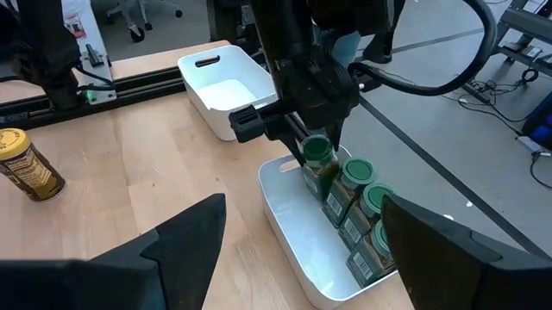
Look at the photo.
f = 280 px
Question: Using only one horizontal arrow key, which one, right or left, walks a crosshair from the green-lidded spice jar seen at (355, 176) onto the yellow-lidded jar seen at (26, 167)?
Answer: left

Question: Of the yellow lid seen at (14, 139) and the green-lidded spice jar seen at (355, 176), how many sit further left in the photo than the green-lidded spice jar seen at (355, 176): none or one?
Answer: one

